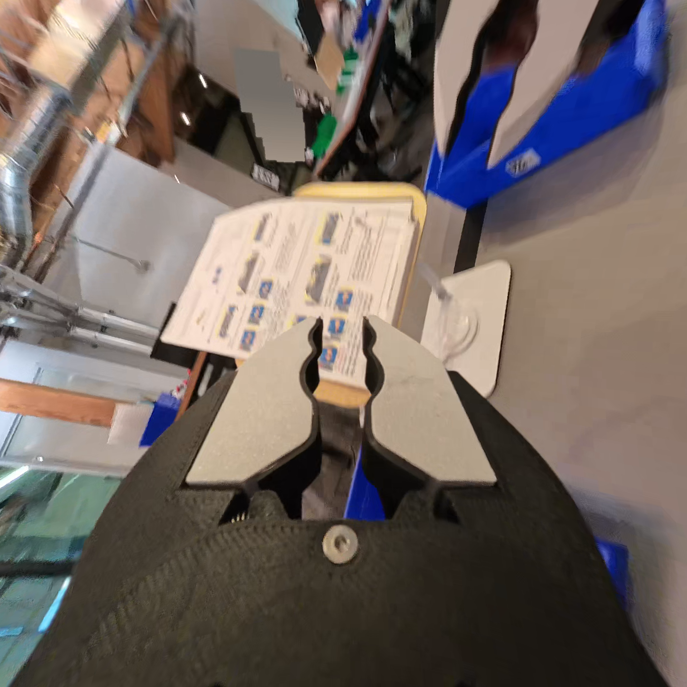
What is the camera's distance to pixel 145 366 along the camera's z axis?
12.284 ft

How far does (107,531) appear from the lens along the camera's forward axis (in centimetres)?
5.4

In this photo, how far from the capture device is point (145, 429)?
131.4 cm

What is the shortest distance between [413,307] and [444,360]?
0.565 ft

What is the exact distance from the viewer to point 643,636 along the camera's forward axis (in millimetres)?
229

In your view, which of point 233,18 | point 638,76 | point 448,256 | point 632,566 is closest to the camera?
point 632,566

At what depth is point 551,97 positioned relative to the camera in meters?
0.154

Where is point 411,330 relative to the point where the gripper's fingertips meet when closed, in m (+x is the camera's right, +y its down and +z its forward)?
(0.143, -0.017, 0.464)

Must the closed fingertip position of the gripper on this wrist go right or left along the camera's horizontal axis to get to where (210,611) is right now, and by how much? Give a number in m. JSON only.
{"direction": "left", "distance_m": 0.019}

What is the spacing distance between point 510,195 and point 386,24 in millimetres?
2847

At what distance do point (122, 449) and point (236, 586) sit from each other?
4.197m

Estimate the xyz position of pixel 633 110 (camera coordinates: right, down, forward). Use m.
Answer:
(0.353, -0.283, 0.350)

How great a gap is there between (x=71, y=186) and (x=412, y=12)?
4.408m

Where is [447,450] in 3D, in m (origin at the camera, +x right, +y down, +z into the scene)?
(0.025, 0.025, 0.069)

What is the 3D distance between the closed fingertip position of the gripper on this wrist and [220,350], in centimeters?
36.2

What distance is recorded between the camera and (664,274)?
28.7 cm

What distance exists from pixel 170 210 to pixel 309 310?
4752 mm

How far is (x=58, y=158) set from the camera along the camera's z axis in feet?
11.027

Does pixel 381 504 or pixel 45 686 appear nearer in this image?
pixel 45 686

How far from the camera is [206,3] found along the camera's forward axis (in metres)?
4.755

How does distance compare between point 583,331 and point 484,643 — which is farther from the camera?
point 583,331

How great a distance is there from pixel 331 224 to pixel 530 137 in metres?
0.305

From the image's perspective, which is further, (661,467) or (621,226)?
(621,226)

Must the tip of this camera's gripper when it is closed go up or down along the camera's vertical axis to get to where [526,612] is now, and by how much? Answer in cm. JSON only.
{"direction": "down", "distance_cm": 4.9}

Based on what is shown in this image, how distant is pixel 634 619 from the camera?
236 millimetres

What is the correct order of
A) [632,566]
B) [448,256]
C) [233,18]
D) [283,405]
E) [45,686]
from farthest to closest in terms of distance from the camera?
[233,18] > [448,256] > [632,566] > [283,405] > [45,686]

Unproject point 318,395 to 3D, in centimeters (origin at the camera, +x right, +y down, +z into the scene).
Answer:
(-3.3, 6.9, 38.3)
